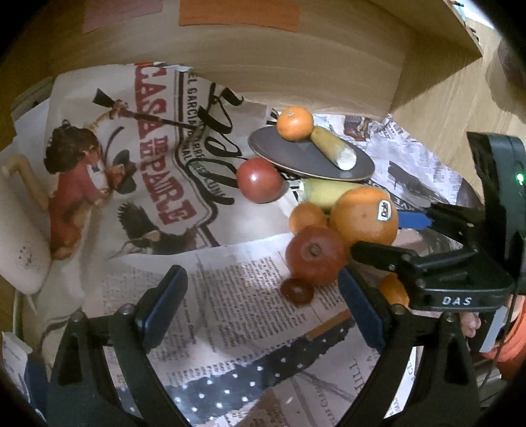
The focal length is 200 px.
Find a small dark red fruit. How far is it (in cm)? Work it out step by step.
Location: (296, 290)
Edges: (290, 302), (305, 279)
Size in pixels = √((305 - 290)² + (302 - 279)²) = 27 px
True size ≈ 2.0 cm
Depth = focal length · true size / size in pixels = 200 · 2.0 / 27 = 14.8 cm
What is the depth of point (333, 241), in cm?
13.8
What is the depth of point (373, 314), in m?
0.068
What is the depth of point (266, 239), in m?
0.187
